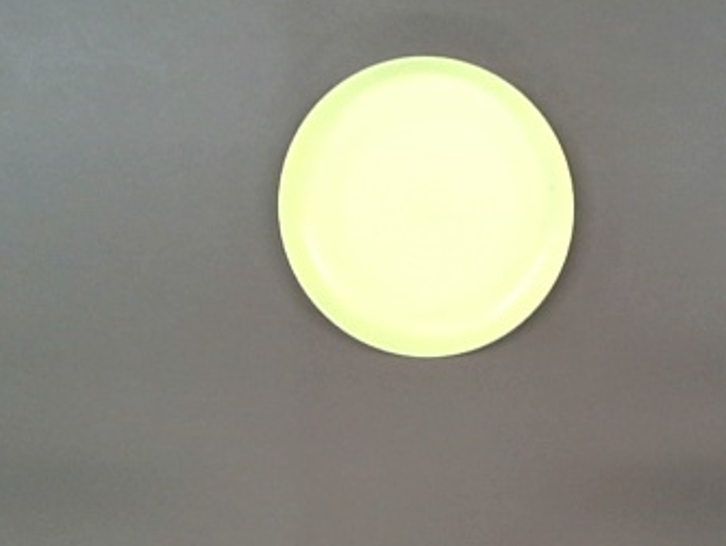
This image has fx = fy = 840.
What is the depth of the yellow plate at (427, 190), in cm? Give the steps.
Real size ≈ 18.5 cm
Opposite edges: (426, 57), (426, 355)
Size in pixels = 355 - 57 = 298 px
Depth = focal length × real size / size in pixels = 840 × 18.5 / 298 = 52.1 cm
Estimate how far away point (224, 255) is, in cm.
55.2
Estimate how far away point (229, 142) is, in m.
0.533
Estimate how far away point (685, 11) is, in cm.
51.3
